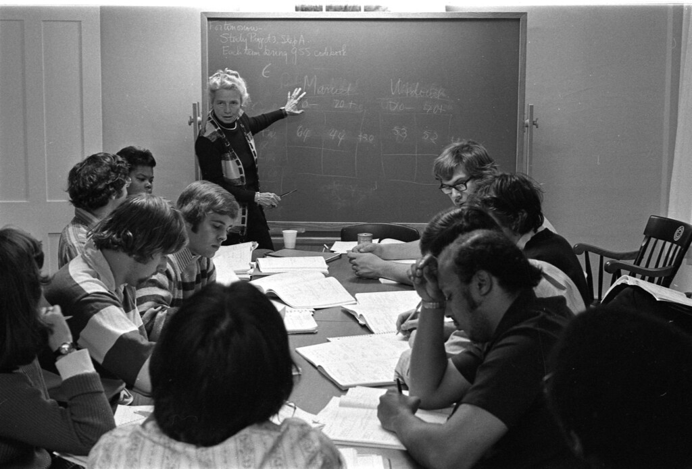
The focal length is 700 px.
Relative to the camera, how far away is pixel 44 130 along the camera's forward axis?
14.5 ft

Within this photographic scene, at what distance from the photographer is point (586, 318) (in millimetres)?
801

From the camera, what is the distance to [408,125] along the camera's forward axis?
4426 mm

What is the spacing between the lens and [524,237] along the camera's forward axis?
214 centimetres

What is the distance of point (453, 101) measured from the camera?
14.5 feet

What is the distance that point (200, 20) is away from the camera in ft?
14.7

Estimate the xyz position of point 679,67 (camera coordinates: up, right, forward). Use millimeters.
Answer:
(1088, 2173, 4562)

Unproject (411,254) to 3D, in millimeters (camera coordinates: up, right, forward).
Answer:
(-93, 311, 3338)

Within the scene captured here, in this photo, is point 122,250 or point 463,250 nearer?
point 463,250

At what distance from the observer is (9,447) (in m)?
1.28

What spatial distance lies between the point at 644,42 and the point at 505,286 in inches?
155

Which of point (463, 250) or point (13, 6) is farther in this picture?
point (13, 6)

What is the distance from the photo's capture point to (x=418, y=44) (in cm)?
439

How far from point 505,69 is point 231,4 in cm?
185

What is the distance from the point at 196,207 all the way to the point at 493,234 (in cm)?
134

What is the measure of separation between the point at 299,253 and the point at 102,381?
196 centimetres

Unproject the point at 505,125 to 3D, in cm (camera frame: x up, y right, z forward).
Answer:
(69, 100, 438)

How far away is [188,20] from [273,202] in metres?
1.49

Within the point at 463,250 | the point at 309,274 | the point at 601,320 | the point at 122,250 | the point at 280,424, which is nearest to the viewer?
the point at 601,320

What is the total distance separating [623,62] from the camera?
459 centimetres

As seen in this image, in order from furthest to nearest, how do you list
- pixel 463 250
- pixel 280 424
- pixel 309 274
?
pixel 309 274
pixel 463 250
pixel 280 424

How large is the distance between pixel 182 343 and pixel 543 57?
4.20m

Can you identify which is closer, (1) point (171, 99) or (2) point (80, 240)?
(2) point (80, 240)
